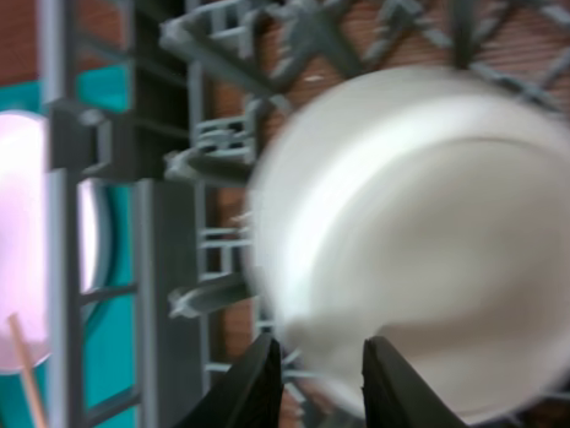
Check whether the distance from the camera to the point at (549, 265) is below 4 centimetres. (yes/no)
No
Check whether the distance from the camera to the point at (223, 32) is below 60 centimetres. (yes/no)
Yes
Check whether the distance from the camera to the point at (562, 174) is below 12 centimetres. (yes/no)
Yes
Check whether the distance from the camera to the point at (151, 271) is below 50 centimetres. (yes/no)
Yes
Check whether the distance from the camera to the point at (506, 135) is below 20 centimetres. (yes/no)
Yes
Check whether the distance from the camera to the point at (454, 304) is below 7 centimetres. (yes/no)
No
